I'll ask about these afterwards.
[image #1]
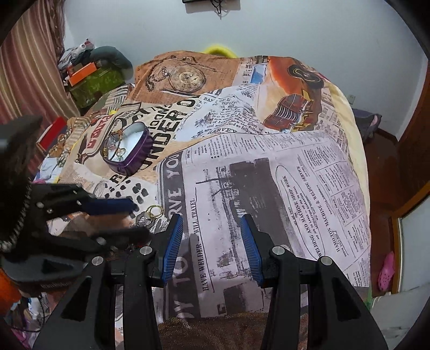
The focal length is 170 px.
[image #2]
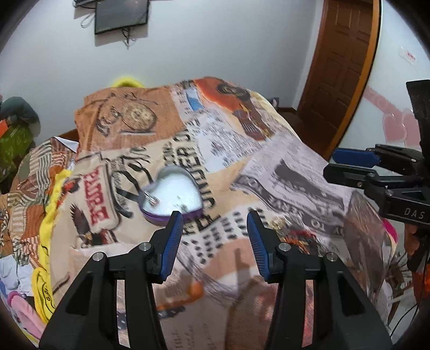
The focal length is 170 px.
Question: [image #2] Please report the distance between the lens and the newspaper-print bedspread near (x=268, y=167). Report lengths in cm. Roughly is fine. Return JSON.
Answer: {"result_cm": 30}

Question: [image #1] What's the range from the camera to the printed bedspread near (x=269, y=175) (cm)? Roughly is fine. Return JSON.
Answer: {"result_cm": 20}

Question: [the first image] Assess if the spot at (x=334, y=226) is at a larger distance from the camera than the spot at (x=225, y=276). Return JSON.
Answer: {"result": true}

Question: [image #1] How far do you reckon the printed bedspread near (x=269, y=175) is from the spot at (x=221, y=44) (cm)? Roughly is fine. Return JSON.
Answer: {"result_cm": 131}

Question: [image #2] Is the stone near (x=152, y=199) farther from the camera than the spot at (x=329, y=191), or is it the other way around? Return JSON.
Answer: {"result": "spot at (x=329, y=191)"}

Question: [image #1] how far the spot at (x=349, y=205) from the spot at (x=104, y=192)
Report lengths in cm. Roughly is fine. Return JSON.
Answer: {"result_cm": 37}

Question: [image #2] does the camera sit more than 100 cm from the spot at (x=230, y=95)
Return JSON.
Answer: {"result": false}

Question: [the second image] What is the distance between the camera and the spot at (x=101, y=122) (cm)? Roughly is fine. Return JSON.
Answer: {"result_cm": 40}

